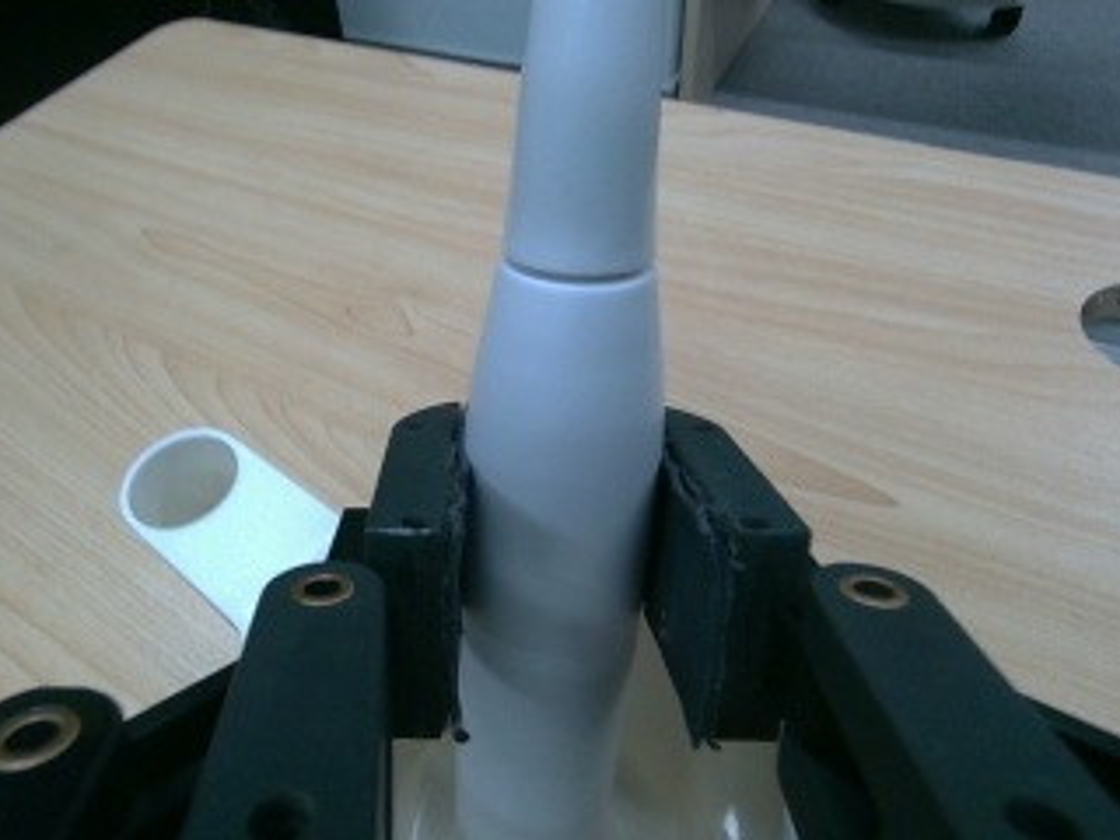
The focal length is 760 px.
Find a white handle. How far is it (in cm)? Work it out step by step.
Pixel: (561, 421)
Edge pixels: (467, 417), (663, 423)
Size in pixels = sqrt((663 - 467)**2 + (423 - 417)**2) = 196 px
True size ~ 2.3 cm
Depth = focal length * true size / size in pixels = 760 * 2.3 / 196 = 8.9 cm
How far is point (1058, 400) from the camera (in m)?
0.231
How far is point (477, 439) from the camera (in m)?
0.090
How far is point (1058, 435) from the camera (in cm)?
22.3
